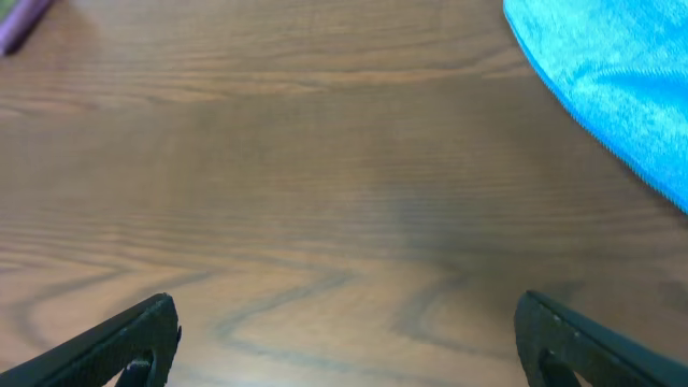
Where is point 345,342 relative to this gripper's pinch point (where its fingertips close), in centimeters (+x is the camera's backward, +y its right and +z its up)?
(-14.8, 0.4, -7.0)

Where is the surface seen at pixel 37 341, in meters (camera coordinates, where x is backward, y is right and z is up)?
(-0.286, -0.251, -0.123)

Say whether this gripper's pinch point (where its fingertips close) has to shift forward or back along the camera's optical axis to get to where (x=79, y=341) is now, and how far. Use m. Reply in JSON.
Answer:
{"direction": "back", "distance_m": 0.025}

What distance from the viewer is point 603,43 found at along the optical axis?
0.295 meters

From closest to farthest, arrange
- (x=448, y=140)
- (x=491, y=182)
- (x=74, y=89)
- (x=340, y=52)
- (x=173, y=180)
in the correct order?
(x=491, y=182), (x=448, y=140), (x=173, y=180), (x=340, y=52), (x=74, y=89)

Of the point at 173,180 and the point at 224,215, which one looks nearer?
the point at 224,215

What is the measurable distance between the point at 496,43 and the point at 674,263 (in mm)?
224

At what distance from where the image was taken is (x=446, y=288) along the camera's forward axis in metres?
0.245

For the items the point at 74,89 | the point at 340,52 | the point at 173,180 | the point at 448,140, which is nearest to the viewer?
the point at 448,140

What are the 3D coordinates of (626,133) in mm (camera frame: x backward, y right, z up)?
(-263, 218, 44)

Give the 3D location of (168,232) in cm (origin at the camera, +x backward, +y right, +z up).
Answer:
(-30.6, -15.2, -3.6)

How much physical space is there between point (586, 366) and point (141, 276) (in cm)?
31.5

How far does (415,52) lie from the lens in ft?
1.115

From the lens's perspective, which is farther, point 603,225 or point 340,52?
point 340,52

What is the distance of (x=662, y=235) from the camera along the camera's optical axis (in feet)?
0.767

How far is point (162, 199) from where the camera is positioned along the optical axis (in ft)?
1.059

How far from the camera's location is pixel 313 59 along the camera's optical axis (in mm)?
361

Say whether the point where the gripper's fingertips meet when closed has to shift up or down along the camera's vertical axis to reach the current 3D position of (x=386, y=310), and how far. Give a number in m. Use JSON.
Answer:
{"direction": "down", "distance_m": 0.049}

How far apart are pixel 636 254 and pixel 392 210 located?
16.6 centimetres

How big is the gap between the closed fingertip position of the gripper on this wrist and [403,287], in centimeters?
16.6

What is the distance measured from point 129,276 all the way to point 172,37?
29.1 cm

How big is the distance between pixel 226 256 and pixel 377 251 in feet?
0.408

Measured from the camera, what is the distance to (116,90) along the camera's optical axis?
398mm

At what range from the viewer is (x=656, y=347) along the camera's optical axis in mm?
209

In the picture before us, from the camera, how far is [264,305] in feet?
0.864

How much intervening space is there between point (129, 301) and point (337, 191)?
0.194m

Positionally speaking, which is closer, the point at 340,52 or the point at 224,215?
the point at 224,215
